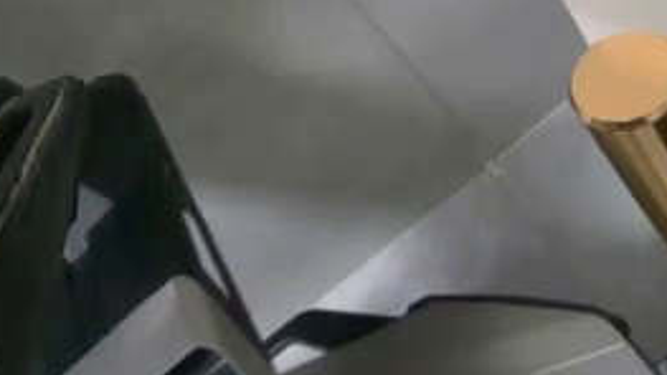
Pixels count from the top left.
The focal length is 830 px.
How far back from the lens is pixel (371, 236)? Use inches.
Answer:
39.3 inches.
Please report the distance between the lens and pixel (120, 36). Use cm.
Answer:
70.6 centimetres.
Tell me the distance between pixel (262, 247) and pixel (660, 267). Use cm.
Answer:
42.6 centimetres.
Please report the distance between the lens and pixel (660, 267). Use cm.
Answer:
80.8 centimetres.
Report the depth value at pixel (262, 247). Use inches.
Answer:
38.0 inches.
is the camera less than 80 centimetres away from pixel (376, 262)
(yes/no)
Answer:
No.
